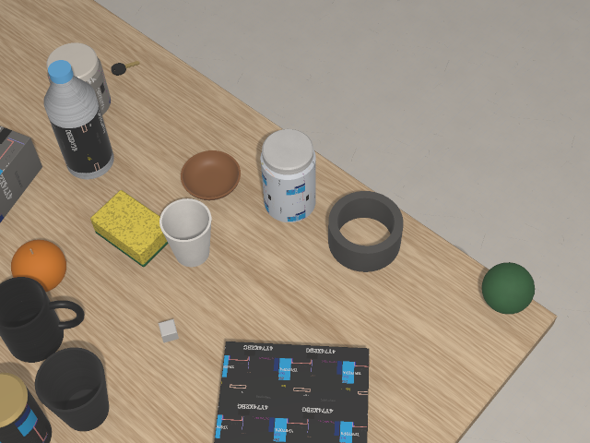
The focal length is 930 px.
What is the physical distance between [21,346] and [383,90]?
1.341 metres

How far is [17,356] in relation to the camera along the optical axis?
1.183m

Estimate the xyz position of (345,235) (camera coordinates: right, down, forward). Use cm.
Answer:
(6.9, 2.0, 128.4)

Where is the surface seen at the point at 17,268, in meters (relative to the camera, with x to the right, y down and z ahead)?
(-0.359, 0.060, 1.201)

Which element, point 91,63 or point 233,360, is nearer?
point 233,360

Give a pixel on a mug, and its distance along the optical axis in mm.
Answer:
(41, 329), 1140 mm

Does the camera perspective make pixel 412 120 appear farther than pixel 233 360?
Yes

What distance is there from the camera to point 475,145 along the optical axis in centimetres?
217.7

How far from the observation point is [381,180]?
212.7cm

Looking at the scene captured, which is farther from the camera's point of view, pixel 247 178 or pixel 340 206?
pixel 247 178

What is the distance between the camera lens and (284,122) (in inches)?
87.66

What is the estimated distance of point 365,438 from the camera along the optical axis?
108.3 centimetres

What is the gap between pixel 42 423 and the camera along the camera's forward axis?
43.04 inches

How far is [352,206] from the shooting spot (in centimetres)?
126.9

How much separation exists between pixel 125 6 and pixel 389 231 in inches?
56.06

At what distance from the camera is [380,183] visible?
212.3 cm

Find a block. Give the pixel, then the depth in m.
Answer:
[168, 330], 1.187 m

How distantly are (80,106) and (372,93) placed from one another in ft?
3.786

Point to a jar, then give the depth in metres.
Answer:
[289, 175], 1.205 metres

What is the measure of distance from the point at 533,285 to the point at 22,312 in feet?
2.161

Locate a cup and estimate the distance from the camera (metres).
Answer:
(74, 388), 1.151 metres
